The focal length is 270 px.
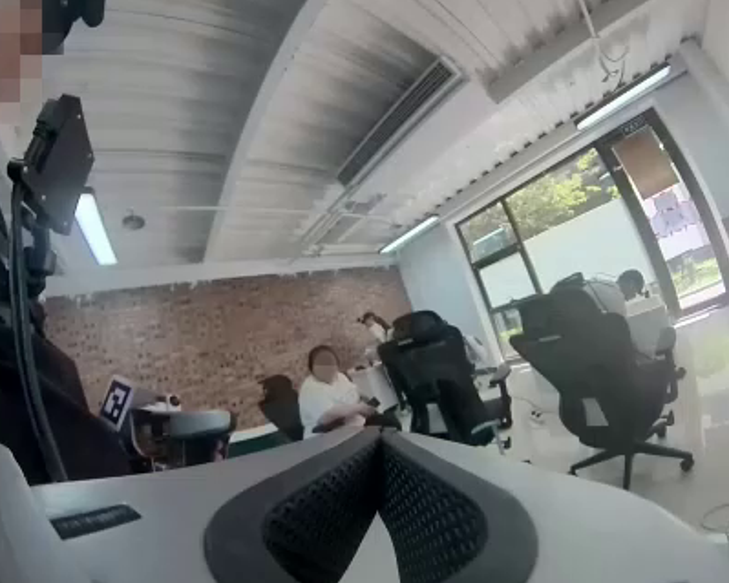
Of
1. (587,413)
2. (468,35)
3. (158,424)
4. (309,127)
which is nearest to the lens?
(158,424)

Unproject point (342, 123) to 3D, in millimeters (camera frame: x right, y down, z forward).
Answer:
(-294, -2192, 3249)

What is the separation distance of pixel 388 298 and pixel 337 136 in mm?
5218

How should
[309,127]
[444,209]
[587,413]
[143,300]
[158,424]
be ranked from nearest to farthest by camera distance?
[158,424] < [587,413] < [309,127] < [143,300] < [444,209]

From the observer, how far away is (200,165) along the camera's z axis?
3148 millimetres

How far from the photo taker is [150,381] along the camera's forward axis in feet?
13.32

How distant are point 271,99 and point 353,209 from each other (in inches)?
116.21

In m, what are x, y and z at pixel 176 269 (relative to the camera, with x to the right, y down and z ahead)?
(-3.747, -0.416, 4.895)

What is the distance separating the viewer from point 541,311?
144.5 centimetres

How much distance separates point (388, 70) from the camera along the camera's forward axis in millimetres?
2598

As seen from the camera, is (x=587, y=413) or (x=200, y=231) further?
(x=200, y=231)

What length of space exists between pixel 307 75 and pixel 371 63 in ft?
2.32

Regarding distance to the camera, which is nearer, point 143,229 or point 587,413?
point 587,413

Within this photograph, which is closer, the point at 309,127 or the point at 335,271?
the point at 309,127

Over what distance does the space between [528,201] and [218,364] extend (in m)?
7.63

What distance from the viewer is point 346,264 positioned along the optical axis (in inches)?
294.21

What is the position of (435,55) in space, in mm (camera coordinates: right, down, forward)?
(806, -2695, 2503)

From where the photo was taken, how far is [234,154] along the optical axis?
2.87 m

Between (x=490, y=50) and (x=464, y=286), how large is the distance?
539.3 cm

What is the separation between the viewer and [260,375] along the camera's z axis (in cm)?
526.3

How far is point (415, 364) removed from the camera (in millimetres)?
2135

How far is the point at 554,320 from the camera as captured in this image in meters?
1.40

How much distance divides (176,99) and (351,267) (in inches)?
226.93
